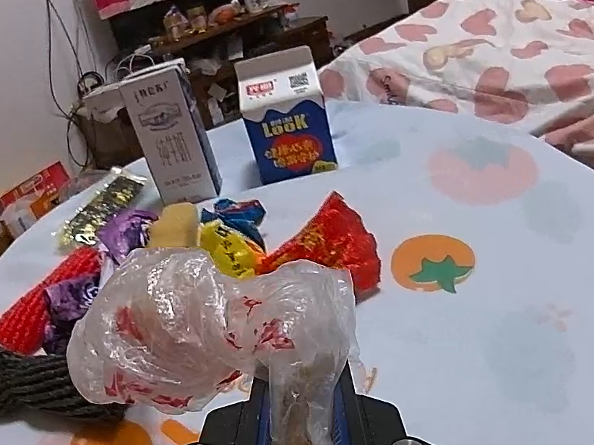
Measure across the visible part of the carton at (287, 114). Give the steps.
Physical size ≈ 7.0 cm
Edge pixels: (245, 125), (323, 106)
Size in pixels = √((323 - 245)² + (125 - 106)²) = 80 px
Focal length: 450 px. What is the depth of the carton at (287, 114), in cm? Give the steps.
Depth = focal length · physical size / size in pixels = 450 · 7.0 / 80 = 39.4 cm
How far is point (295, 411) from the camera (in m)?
0.10
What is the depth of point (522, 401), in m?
0.18
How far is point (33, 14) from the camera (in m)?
1.60
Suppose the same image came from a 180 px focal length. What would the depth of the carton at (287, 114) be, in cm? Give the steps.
Depth = focal length · physical size / size in pixels = 180 · 7.0 / 80 = 15.8 cm
